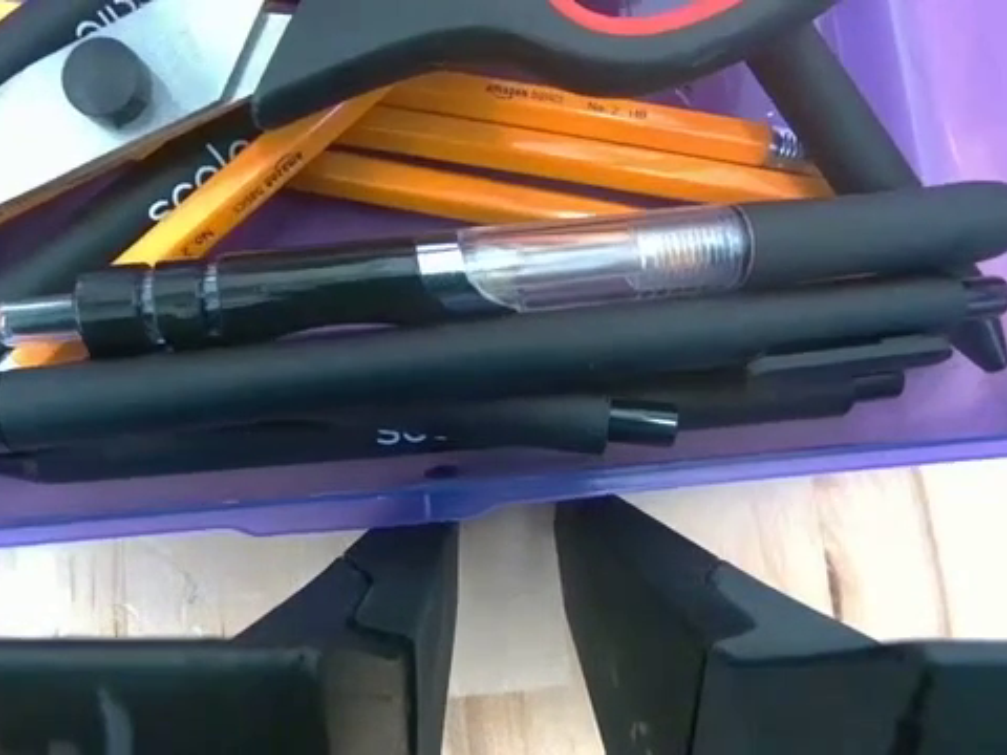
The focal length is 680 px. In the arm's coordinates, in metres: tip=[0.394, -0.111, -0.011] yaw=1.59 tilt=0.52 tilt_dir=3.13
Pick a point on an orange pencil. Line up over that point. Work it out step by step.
Orange pencil: pixel (420, 135)
Where the gripper would land: (510, 497)
Error right in the picture ≈ -0.015 m
Error up in the picture ≈ 0.055 m
Picture right, in the arm's axes = (cos(yaw), sin(yaw)) = (cos(1.59), sin(1.59)) = (-0.019, 1.000)
Picture up, in the arm's axes = (-sin(yaw), cos(yaw)) = (-1.000, -0.019)
Move = error right · picture right + error up · picture up = -0.015 · (-0.019, 1.000) + 0.055 · (-1.000, -0.019) = (-0.055, -0.016) m
New position = tip + move = (0.394, -0.111) + (-0.055, -0.016) = (0.339, -0.127) m
Distance to move = √((-0.055)² + (-0.016)²) = 0.057 m
Already lined up (within 0.02 m)? 0.057 ≥ 0.02, so no
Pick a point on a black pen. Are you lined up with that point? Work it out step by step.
Black pen: pixel (550, 353)
Where the gripper would land: (510, 497)
Error right in the picture ≈ 0.001 m
Error up in the picture ≈ 0.018 m
Picture right, in the arm's axes = (cos(yaw), sin(yaw)) = (cos(1.59), sin(1.59)) = (-0.019, 1.000)
Picture up, in the arm's axes = (-sin(yaw), cos(yaw)) = (-1.000, -0.019)
Move = error right · picture right + error up · picture up = 0.001 · (-0.019, 1.000) + 0.018 · (-1.000, -0.019) = (-0.018, 0.001) m
New position = tip + move = (0.394, -0.111) + (-0.018, 0.001) = (0.376, -0.110) m
Distance to move = √((-0.018)² + 0.001²) = 0.018 m
Lined up (within 0.02 m)? 0.018 < 0.02, so yes
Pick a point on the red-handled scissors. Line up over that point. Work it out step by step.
Red-handled scissors: pixel (359, 42)
Where the gripper would land: (510, 497)
Error right in the picture ≈ -0.022 m
Error up in the picture ≈ 0.053 m
Picture right, in the arm's axes = (cos(yaw), sin(yaw)) = (cos(1.59), sin(1.59)) = (-0.019, 1.000)
Picture up, in the arm's axes = (-sin(yaw), cos(yaw)) = (-1.000, -0.019)
Move = error right · picture right + error up · picture up = -0.022 · (-0.019, 1.000) + 0.053 · (-1.000, -0.019) = (-0.053, -0.023) m
New position = tip + move = (0.394, -0.111) + (-0.053, -0.023) = (0.341, -0.134) m
Distance to move = √((-0.053)² + (-0.023)²) = 0.058 m
Already lined up (within 0.02 m)? 0.058 ≥ 0.02, so no
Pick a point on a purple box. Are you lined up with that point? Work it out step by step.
Purple box: pixel (974, 70)
Where the gripper would land: (510, 497)
Error right in the picture ≈ 0.089 m
Error up in the picture ≈ 0.079 m
Picture right, in the arm's axes = (cos(yaw), sin(yaw)) = (cos(1.59), sin(1.59)) = (-0.019, 1.000)
Picture up, in the arm's axes = (-sin(yaw), cos(yaw)) = (-1.000, -0.019)
Move = error right · picture right + error up · picture up = 0.089 · (-0.019, 1.000) + 0.079 · (-1.000, -0.019) = (-0.081, 0.087) m
New position = tip + move = (0.394, -0.111) + (-0.081, 0.087) = (0.313, -0.024) m
Distance to move = √((-0.081)² + 0.087²) = 0.119 m
Lined up (within 0.02 m)? 0.119 ≥ 0.02, so no
